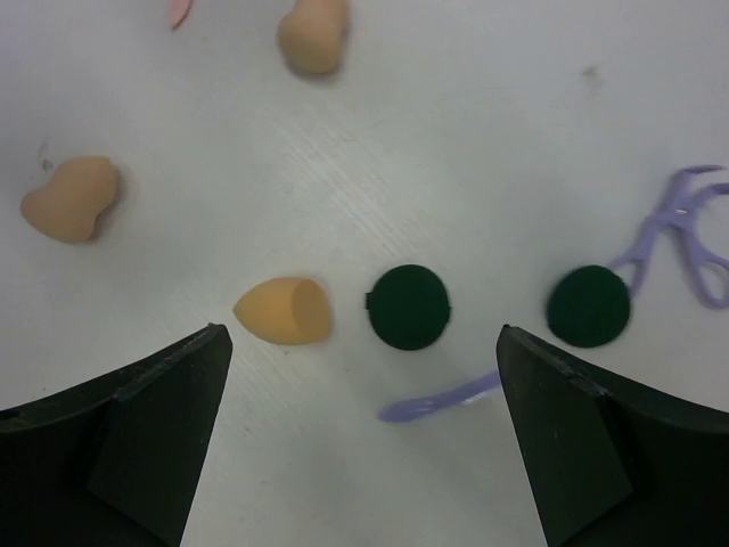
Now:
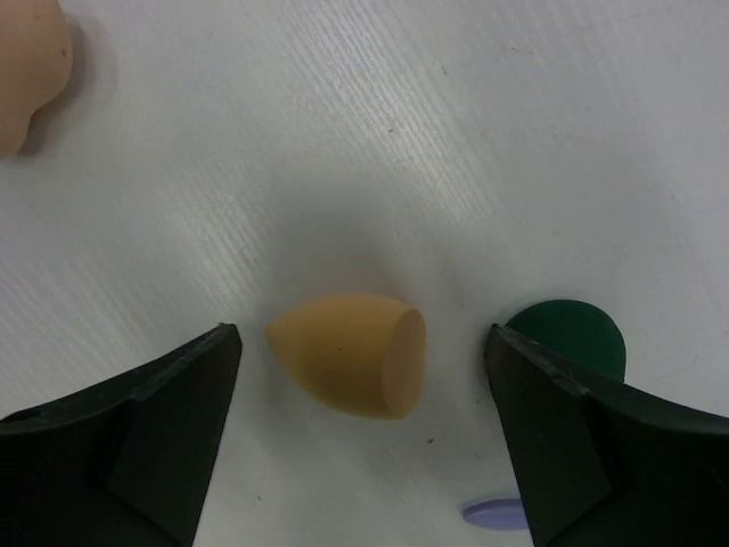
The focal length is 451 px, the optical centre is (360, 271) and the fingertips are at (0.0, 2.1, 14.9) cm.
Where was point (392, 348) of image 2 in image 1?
[294, 306]
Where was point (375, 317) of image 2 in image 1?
[284, 289]
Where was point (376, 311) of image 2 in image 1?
[285, 287]
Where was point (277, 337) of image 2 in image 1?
[240, 311]
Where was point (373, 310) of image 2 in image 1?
[283, 287]
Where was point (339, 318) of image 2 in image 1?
[268, 292]
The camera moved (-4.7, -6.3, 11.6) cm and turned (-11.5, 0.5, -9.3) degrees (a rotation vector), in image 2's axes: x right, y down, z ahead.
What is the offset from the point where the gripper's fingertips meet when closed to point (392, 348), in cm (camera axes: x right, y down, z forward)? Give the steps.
In image 1: (294, 306)
Lens distortion: small
With the camera's turn undone = (294, 306) rotated by (11.5, -0.5, 9.3) degrees = (292, 204)
Parallax in y = 204 - 348 = -144 px
Pixels from centre = 204 - 271 = -67 px
Depth = (focal length * move down - pixels from centre * move ahead) / parallax = (451 * (-6.3) - (-67) * 11.6) / (-144) = (-2841.3 - (-777.2)) / (-144) = -2064.1 / (-144) = 14.3 cm
Right of the camera = (x - centre x) * depth / focal length = (392 - 360) * 14.3 / 451 = 1.0 cm
Down from the camera = (y - centre y) * depth / focal length = (348 - 271) * 14.3 / 451 = 2.4 cm
From the fingertips = (right, down, depth) - fingertips = (1.0, 2.4, 14.3) - (0.0, 2.1, 14.9) = (1.0, 0.3, -0.6) cm
Between the fingers? yes
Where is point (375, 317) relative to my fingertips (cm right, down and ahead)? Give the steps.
In image 1: (284, 289)
Lens distortion: small
With the camera's turn undone = (284, 289) rotated by (11.5, -0.5, 9.3) degrees = (284, 185)
Parallax in y = 185 - 317 = -132 px
Pixels from centre = 185 - 271 = -86 px
Depth = (focal length * move down - pixels from centre * move ahead) / parallax = (451 * (-6.3) - (-86) * 11.6) / (-132) = (-2841.3 - (-997.6)) / (-132) = -1843.7 / (-132) = 14.0 cm
Right of the camera = (x - centre x) * depth / focal length = (375 - 360) * 14.0 / 451 = 0.5 cm
Down from the camera = (y - centre y) * depth / focal length = (317 - 271) * 14.0 / 451 = 1.4 cm
From the fingertips = (right, down, depth) - fingertips = (0.5, 1.4, 14.0) - (0.0, 2.1, 14.9) = (0.5, -0.7, -0.9) cm
Between the fingers? maybe
